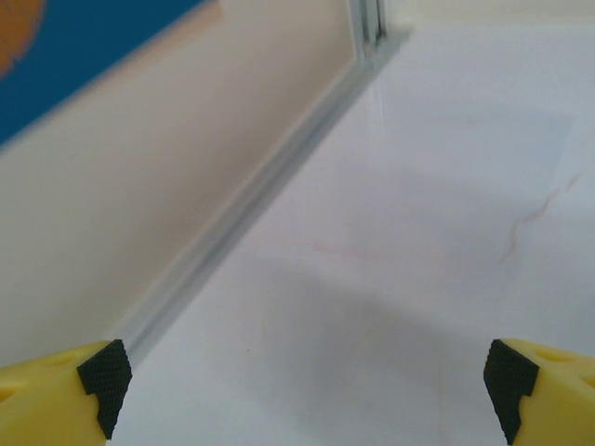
[request] Does aligning the hand with the metal rail @ column 251, row 204 involve moving right? Yes or no?
[reply] no
[request] how far do I still have to push forward to be even with the metal rail @ column 251, row 204
[reply] 247mm
